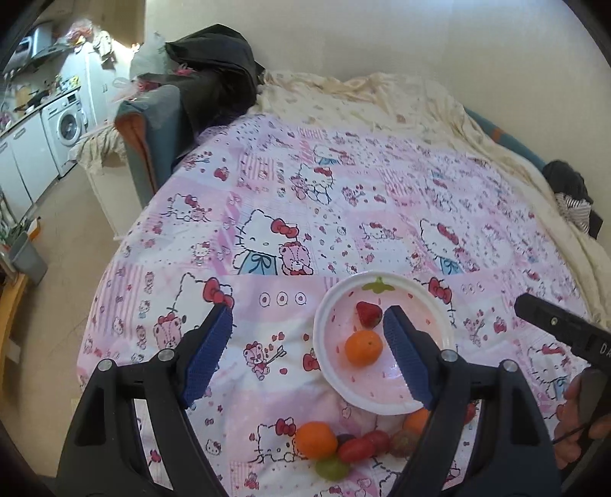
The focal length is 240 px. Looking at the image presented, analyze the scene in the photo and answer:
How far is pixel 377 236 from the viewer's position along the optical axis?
39.5cm

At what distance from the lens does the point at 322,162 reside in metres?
0.539

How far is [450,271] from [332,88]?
1214 millimetres

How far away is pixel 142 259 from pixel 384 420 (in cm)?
36.2

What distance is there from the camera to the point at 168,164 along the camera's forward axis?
399mm

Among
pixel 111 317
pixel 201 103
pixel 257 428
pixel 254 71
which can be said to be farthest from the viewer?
pixel 254 71

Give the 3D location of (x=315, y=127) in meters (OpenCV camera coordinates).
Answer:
(0.029, -0.416, 0.762)

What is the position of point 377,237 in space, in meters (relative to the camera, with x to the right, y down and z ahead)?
(0.121, -0.014, 0.393)

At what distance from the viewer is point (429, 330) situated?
28.8 cm

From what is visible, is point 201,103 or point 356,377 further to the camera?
point 201,103

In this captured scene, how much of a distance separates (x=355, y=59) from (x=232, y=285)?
1540mm

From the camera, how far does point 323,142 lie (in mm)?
659

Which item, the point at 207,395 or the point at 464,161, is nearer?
the point at 207,395

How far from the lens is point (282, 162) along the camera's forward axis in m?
0.505

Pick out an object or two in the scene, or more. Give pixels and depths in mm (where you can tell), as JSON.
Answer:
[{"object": "strawberry", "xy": [369, 314], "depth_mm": 279}, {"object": "bed cover", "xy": [344, 199], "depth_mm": 455}, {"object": "rumpled cream blanket", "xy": [382, 99], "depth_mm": 1073}, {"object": "pink strawberry-shaped plate", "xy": [382, 394], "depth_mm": 224}, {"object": "floor", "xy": [65, 245]}]

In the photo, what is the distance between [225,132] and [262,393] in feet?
1.601

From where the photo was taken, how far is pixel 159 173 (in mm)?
379

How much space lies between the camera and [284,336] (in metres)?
0.260
